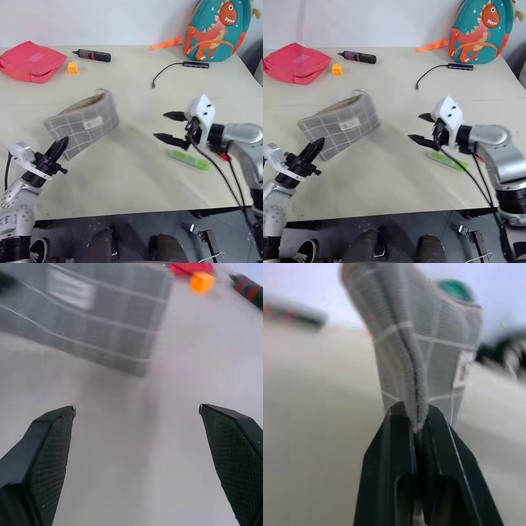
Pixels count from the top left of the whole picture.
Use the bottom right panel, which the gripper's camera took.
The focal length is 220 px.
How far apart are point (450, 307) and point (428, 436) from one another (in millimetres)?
81

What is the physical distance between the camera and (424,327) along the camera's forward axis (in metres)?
0.104

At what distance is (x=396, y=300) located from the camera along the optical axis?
0.228 feet

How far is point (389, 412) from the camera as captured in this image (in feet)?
0.234

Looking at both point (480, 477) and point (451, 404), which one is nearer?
point (480, 477)

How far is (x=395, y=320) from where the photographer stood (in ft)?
0.227

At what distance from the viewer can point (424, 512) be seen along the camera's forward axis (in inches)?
2.56

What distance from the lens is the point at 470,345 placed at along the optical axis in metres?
0.144

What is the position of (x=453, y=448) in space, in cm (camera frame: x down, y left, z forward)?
(1.6, -1.7, 6.4)

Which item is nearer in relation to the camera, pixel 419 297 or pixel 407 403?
pixel 407 403

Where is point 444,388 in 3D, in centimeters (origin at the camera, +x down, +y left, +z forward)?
(-0.4, -3.1, 13.6)

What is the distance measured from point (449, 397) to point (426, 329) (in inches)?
2.11

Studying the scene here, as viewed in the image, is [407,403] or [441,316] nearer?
[407,403]

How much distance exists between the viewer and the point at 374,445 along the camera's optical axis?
6.4 cm

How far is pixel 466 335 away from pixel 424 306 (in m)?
0.050

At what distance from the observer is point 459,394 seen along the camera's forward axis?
153 mm
